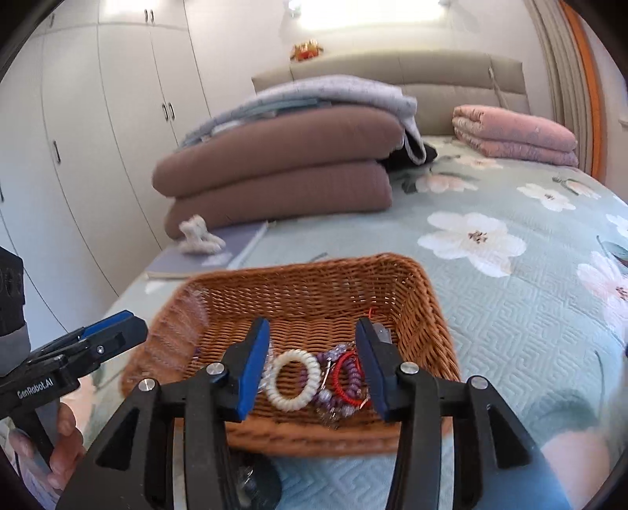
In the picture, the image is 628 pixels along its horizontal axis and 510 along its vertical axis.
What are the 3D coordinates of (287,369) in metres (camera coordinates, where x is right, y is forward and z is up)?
(-0.023, 0.199, -0.097)

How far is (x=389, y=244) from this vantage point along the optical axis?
375 millimetres

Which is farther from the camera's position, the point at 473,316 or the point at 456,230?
the point at 456,230

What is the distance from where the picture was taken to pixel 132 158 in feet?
3.256

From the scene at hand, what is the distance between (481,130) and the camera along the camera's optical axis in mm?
725

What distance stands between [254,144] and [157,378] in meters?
0.460

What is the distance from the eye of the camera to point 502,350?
0.566 feet

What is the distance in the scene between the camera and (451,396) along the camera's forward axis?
64mm

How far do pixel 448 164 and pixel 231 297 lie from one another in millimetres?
807

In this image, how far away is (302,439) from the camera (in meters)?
0.110

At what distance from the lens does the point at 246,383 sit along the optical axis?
0.251ft

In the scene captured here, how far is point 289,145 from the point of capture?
45.1cm

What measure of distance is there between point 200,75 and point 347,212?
1.978 m

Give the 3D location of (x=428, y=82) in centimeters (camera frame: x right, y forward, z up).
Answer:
(70.1, 104.2, 108.2)

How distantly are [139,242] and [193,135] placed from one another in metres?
0.848

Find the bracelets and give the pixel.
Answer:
(292, 380)

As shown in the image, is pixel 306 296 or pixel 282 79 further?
pixel 282 79

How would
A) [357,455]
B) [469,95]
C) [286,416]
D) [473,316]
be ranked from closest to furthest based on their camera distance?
[357,455] < [286,416] < [473,316] < [469,95]
